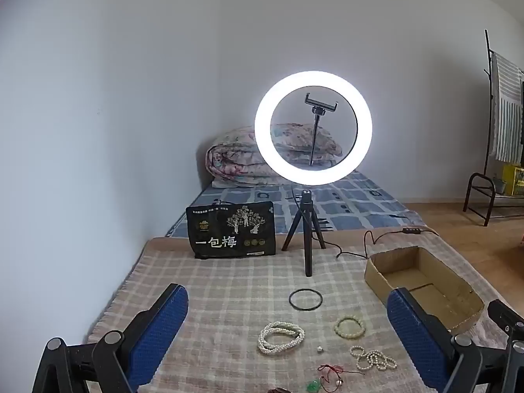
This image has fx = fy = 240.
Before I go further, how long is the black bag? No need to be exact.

234mm.

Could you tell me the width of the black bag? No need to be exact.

142mm.

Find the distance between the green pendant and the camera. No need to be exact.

298mm.

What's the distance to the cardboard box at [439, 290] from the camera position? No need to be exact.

467mm.

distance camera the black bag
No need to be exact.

620mm.

